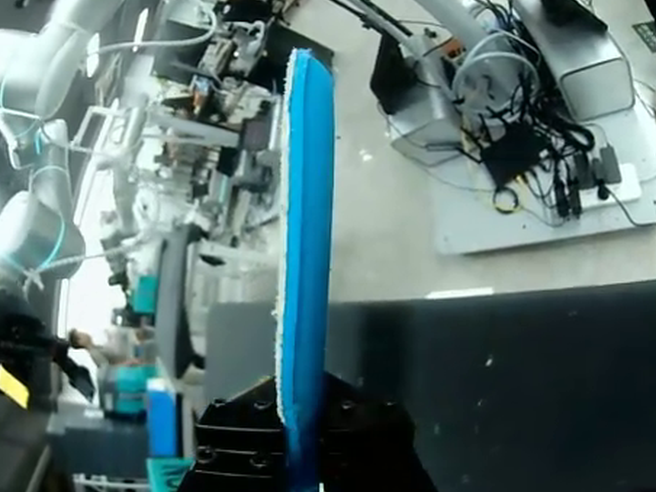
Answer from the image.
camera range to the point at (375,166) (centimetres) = 144.7
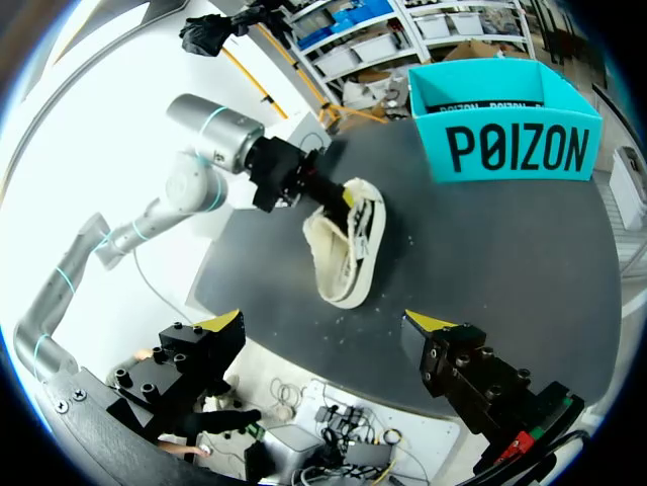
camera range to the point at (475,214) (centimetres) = 29.8
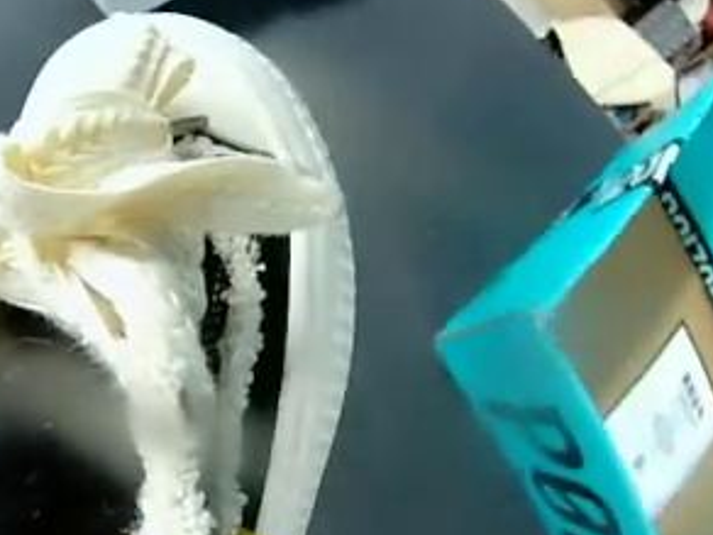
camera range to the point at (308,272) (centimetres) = 12.0
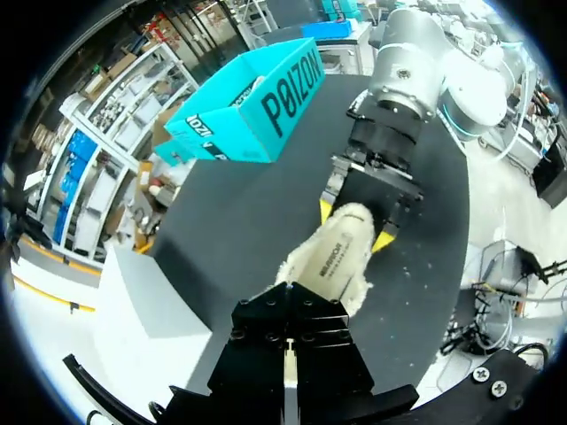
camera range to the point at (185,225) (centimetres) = 41.0
